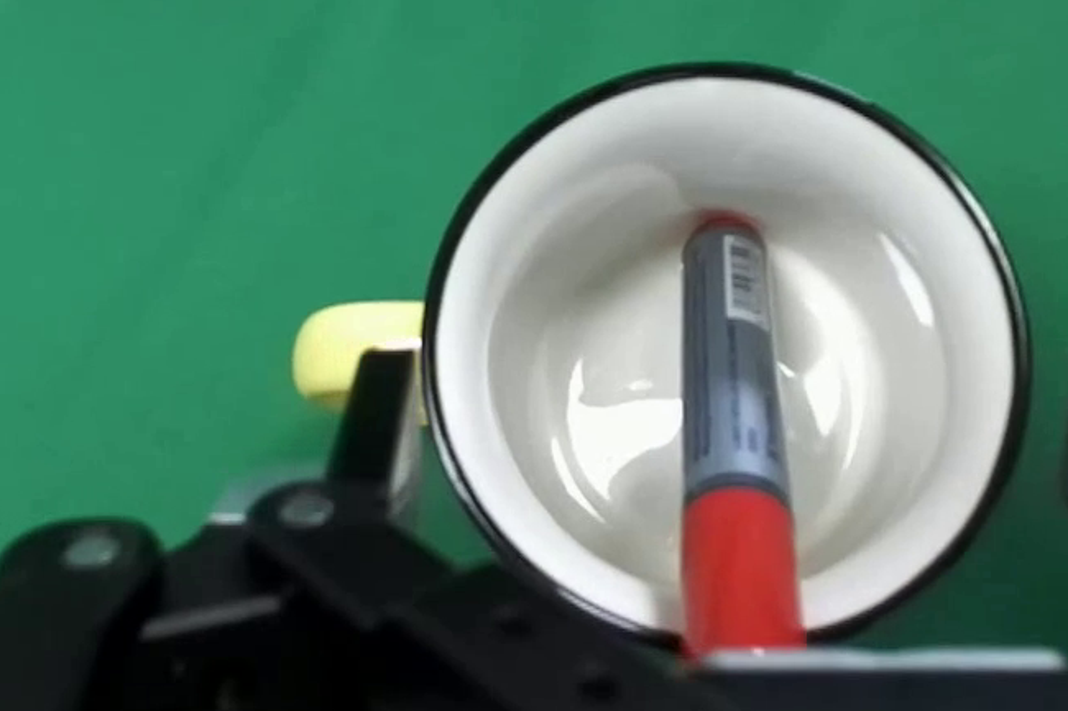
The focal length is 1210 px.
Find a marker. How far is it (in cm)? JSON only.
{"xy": [740, 583], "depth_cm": 17.0}
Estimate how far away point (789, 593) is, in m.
0.17
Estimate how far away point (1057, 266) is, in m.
0.27
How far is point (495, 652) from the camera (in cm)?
8.8
